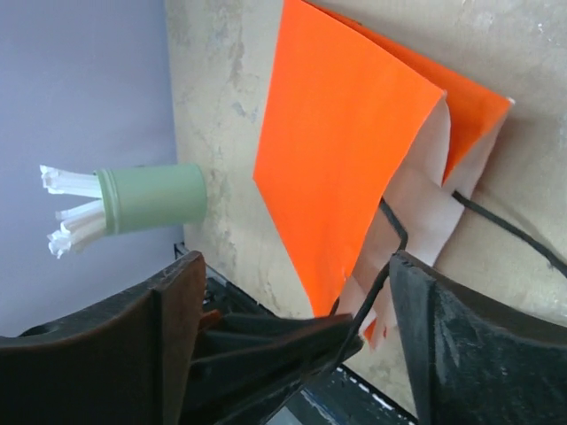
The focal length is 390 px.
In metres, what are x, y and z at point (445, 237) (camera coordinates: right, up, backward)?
(0.111, -0.017, -0.259)

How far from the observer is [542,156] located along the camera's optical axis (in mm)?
201

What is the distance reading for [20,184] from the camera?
66.7cm

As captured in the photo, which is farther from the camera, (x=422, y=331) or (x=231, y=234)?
(x=231, y=234)

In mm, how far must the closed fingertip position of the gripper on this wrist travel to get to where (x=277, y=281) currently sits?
337

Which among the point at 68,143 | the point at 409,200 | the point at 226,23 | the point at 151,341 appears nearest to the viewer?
the point at 151,341

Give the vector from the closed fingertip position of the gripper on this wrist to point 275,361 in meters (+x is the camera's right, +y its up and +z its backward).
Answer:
(-0.009, -0.051, -0.027)

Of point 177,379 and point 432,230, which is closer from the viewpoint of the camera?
point 177,379

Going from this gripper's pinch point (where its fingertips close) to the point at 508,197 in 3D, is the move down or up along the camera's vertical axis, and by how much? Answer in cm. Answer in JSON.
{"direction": "up", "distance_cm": 2.6}

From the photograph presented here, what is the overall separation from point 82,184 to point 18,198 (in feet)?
0.508

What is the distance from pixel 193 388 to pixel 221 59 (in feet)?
1.531

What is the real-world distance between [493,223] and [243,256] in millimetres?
384

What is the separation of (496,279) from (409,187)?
79 mm

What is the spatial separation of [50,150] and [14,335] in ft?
1.102

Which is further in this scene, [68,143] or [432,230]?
[68,143]

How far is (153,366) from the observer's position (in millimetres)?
99

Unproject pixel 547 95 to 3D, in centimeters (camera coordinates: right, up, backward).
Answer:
(13.9, 6.2, -19.5)

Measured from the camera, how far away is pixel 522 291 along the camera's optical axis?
219 mm

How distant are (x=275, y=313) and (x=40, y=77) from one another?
0.553 meters

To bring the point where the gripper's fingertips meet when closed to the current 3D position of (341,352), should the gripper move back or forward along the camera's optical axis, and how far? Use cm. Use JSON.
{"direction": "forward", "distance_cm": 3.9}

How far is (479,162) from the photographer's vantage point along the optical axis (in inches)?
9.04

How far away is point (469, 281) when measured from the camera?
250 mm

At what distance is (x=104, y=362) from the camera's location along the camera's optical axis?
75 millimetres

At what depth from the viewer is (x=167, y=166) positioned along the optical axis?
654 mm

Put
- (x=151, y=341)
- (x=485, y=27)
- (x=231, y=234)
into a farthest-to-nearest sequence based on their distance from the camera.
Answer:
(x=231, y=234) > (x=485, y=27) > (x=151, y=341)

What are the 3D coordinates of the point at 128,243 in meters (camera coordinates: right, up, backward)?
(-0.309, -0.063, -0.778)

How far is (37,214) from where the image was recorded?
687mm
